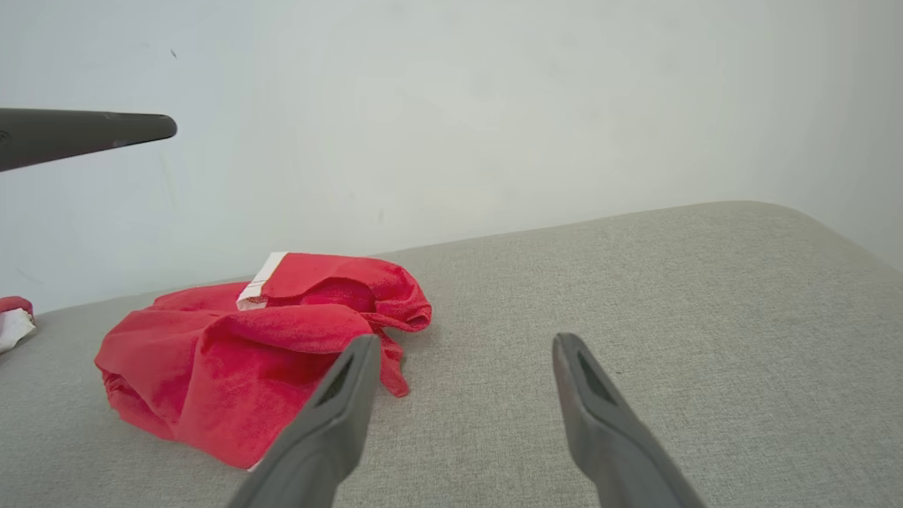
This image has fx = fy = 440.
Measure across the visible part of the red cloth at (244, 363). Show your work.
True size ≈ 20.3 cm
Opposite edges: (124, 420), (417, 283)
Apparent size = √((417 − 124)² + (420 − 283)²) = 323 px
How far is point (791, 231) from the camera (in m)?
0.399
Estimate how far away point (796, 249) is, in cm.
36.7
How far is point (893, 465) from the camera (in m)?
0.199
